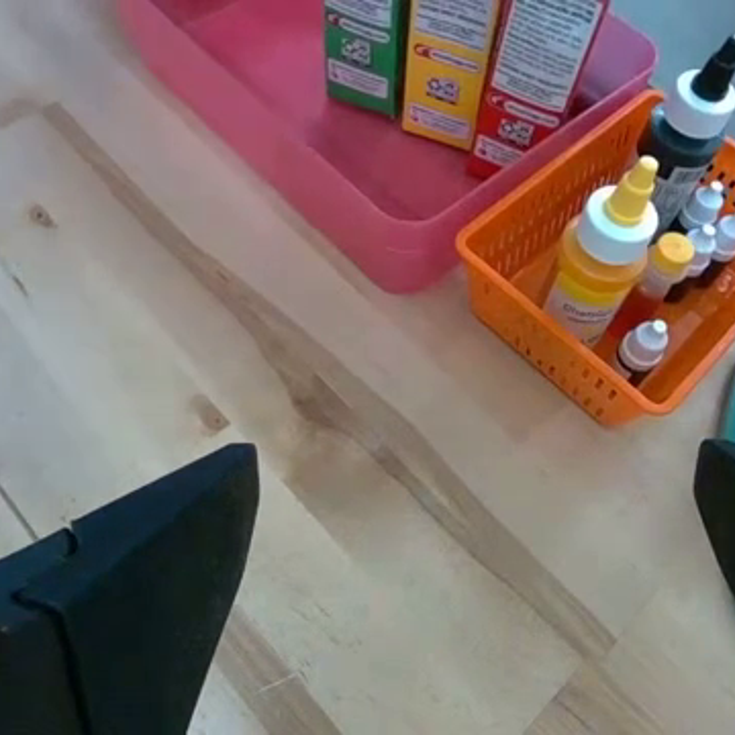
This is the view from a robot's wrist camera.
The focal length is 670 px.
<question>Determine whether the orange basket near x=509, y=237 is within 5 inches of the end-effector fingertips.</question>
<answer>no</answer>
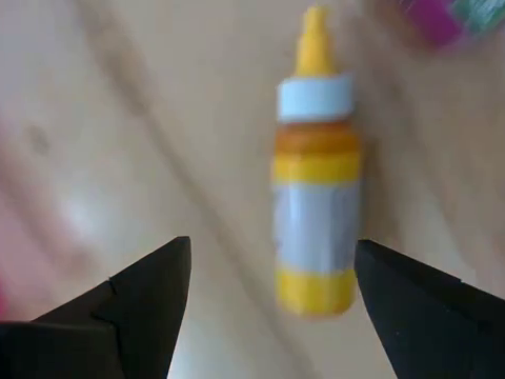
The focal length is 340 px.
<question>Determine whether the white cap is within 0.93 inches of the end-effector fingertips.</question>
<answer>no</answer>
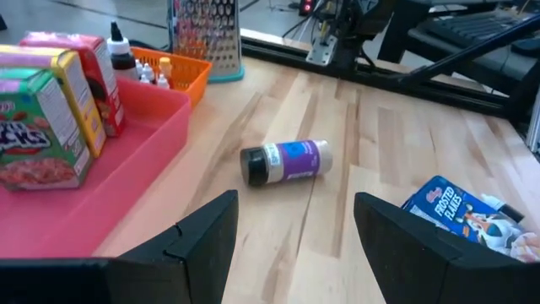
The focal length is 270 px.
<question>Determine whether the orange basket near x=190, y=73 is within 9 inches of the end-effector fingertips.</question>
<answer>no</answer>
